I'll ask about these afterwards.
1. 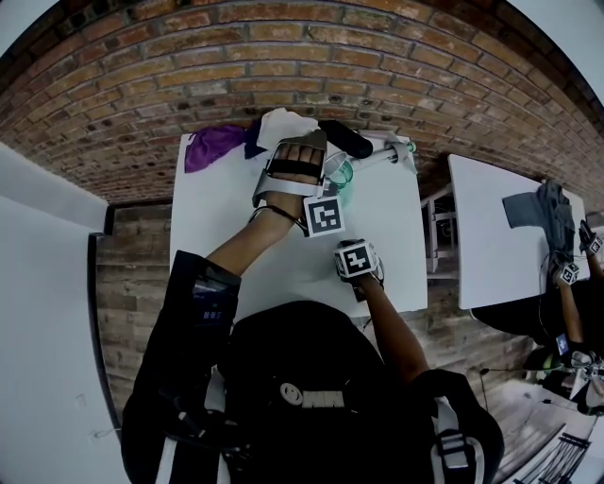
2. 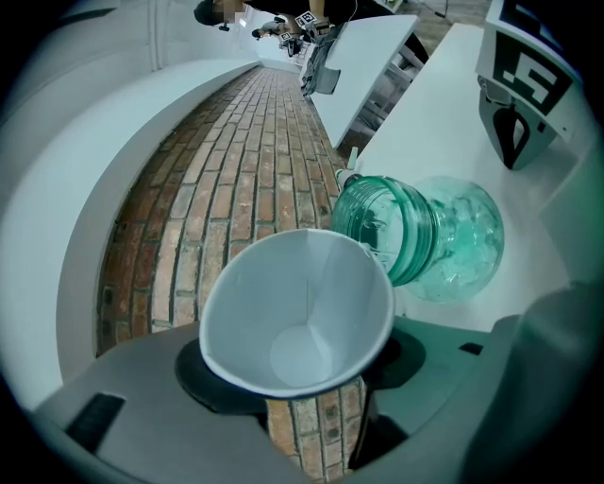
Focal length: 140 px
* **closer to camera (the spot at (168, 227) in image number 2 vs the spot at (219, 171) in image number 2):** spot at (168, 227) in image number 2
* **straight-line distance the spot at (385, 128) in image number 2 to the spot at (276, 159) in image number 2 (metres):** 0.359
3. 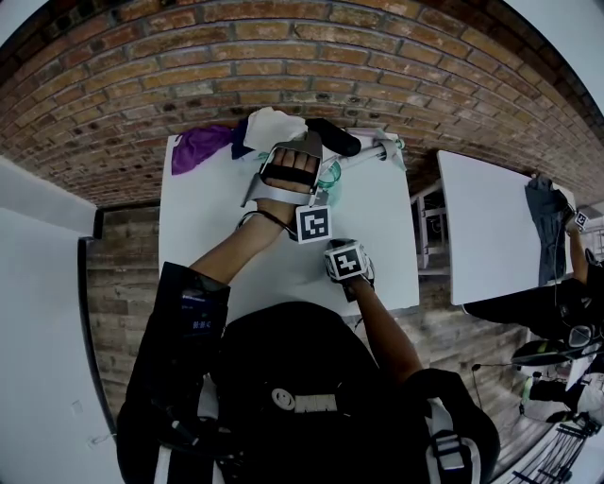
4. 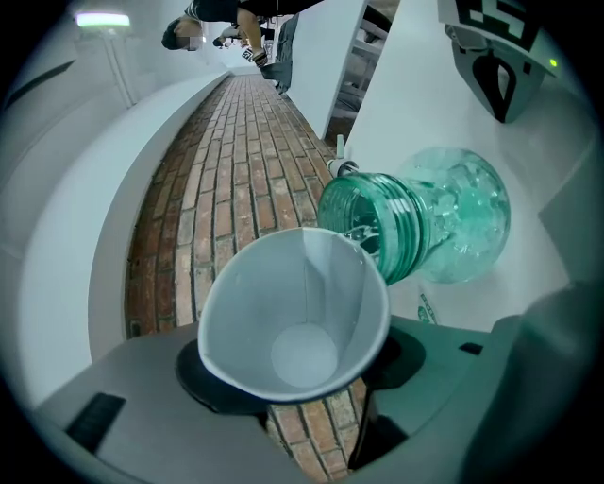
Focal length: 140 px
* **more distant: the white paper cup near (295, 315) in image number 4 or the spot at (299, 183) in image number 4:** spot at (299, 183) in image number 4
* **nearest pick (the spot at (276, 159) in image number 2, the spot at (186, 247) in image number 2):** spot at (186, 247) in image number 2
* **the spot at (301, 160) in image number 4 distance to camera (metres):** 0.505
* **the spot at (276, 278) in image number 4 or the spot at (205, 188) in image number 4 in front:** spot at (276, 278) in image number 4
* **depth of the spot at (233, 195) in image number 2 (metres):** 0.363
